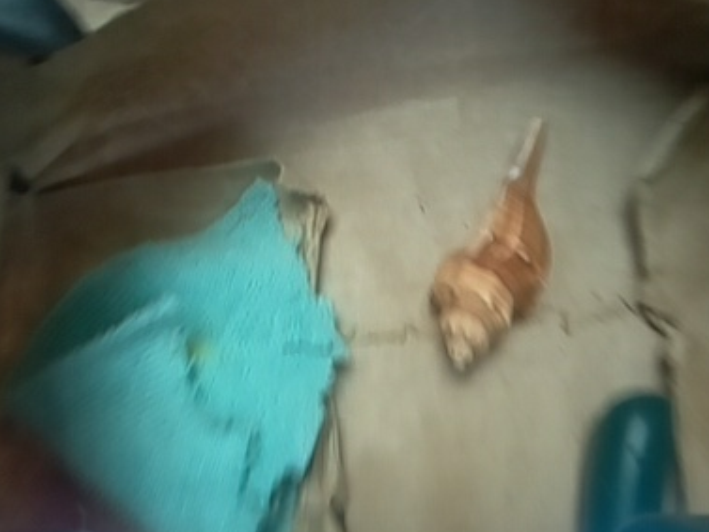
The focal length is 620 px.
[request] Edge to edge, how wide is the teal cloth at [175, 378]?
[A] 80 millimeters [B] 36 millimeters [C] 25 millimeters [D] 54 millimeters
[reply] A
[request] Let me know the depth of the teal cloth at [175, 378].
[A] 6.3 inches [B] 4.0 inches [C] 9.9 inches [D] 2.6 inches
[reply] A
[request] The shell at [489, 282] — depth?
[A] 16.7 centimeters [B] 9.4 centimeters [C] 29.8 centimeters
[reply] A
